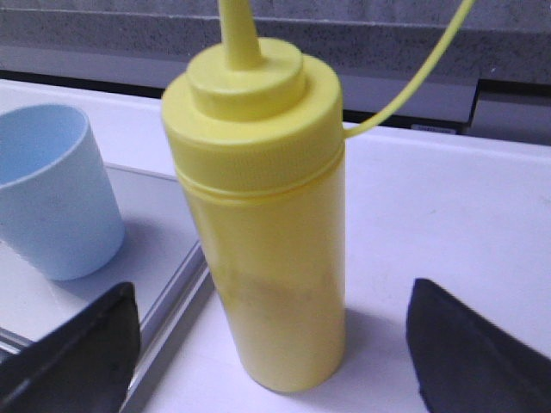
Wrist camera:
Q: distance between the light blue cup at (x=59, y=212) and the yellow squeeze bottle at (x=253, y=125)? 5.4 inches.
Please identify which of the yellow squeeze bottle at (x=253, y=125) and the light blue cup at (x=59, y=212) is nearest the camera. The yellow squeeze bottle.
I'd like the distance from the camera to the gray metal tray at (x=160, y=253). 10.4 inches.
